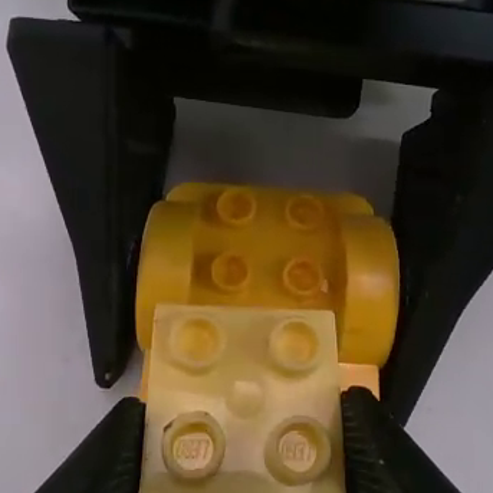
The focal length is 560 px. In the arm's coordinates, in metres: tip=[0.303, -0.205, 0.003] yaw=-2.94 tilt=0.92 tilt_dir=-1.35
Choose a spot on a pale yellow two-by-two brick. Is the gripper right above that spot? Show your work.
Pale yellow two-by-two brick: at (243, 397)
Spot straight below the gripper: (243, 425)
Gap right in the picture ≈ 0.000 m
Gap up in the picture ≈ 0.004 m
Picture right, in the arm's axes = (cos(yaw), sin(yaw)) = (cos(-2.94), sin(-2.94)) = (-0.980, -0.200)
Picture up, in the arm's axes = (-sin(yaw), cos(yaw)) = (0.200, -0.980)
Move = gap right × picture right + gap up × picture up = 0.000 × (-0.980, -0.200) + 0.004 × (0.200, -0.980) = (0.001, -0.004) m
Goal = tip + move = (0.303, -0.205) + (0.001, -0.004) = (0.304, -0.209) m
Length of the move = √(0.001² + (-0.004)²) = 0.004 m
Lined up (within 0.02 m)? 0.004 < 0.02, so yes
